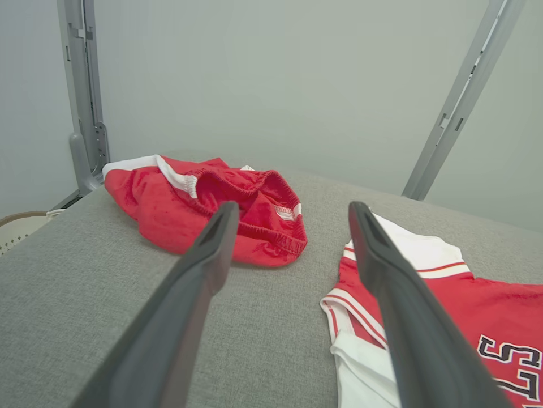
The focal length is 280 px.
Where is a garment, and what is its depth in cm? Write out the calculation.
Position in the image: (169, 191)
Edge pixels: (108, 192), (302, 221)
Span in the image = √((302 − 108)² + (221 − 192)²) = 196 px
Real span ≈ 23.2 cm
Distance = focal length × real span ÷ span in the image = 280 × 23.2 ÷ 196 = 33.1 cm
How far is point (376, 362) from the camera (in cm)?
21.6
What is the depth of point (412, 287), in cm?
7.0
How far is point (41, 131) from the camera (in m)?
0.619
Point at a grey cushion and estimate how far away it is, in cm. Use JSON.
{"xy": [21, 335], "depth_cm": 20.4}
